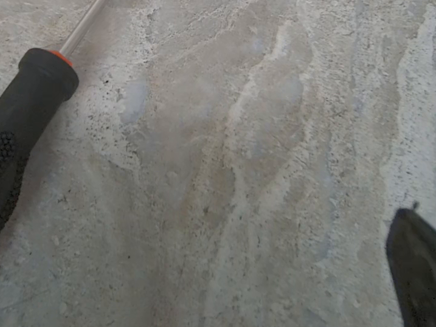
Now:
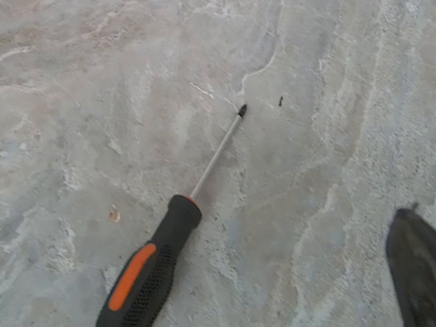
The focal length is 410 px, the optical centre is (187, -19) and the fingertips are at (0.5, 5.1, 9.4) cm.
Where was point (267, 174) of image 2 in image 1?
[188, 14]
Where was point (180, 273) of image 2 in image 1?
[41, 171]
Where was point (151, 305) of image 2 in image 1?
out of view
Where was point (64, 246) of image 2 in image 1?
out of view
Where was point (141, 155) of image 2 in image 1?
out of view
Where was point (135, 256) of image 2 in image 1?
out of view
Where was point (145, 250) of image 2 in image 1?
out of view
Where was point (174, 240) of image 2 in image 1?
[21, 123]
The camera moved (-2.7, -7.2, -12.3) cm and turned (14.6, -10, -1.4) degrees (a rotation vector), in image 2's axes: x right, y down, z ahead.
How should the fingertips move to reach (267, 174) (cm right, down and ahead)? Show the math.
In image 1: (188, 14)
Lens distortion: small, but non-square pixels can throw off triangulation
Depth ≈ 31.3 cm
Right of the camera ≈ 6.1 cm
Down from the camera ≈ 13.8 cm
From the fingertips = (right, down, depth) - fingertips = (6.1, 13.8, 31.3) - (0.5, 5.1, 9.4) = (5.6, 8.7, 21.9) cm
Between the fingers? no
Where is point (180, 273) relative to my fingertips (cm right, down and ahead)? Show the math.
In image 1: (41, 171)
Lens distortion: small
With the camera's turn undone = (41, 171) rotated by (-14.6, 10, 1.4) degrees = (94, 300)
Shift in x = 94 - 180 = -86 px
Pixels from centre = 94 - 187 = -93 px
Depth = (focal length * move right - pixels from centre * move ahead) / shift = (410 * (-2.7) - (-93) * (-12.3)) / (-86) = (-1107 - 1143.9) / (-86) = -2250.9 / (-86) = 26.2 cm
Right of the camera ≈ -0.4 cm
Down from the camera ≈ 17.4 cm
From the fingertips = (right, down, depth) - fingertips = (-0.4, 17.4, 26.2) - (0.5, 5.1, 9.4) = (-0.9, 12.3, 16.8) cm
Between the fingers? no
